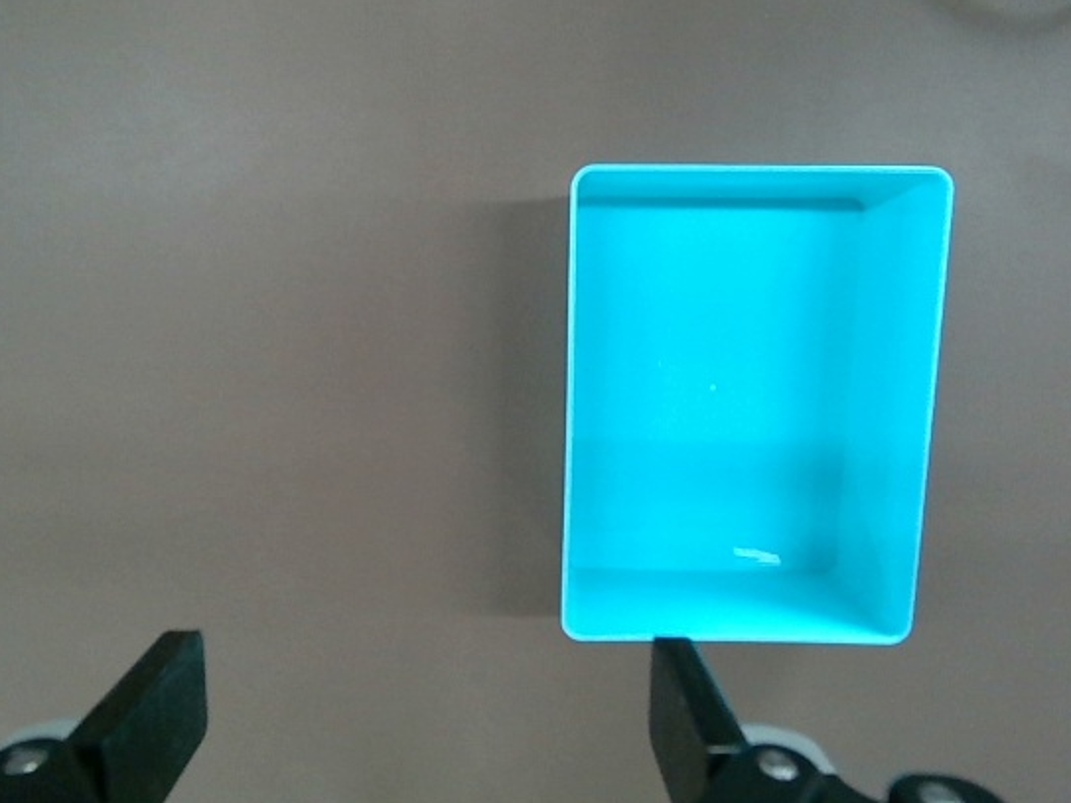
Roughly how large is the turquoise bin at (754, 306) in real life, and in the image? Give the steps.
Real size ≈ 32.2 cm
Edges: (751, 639), (762, 166)
Size in the image = √((762 - 751)² + (639 - 166)²) = 473 px
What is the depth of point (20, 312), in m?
0.601
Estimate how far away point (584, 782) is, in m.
0.645
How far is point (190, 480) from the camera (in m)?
0.617
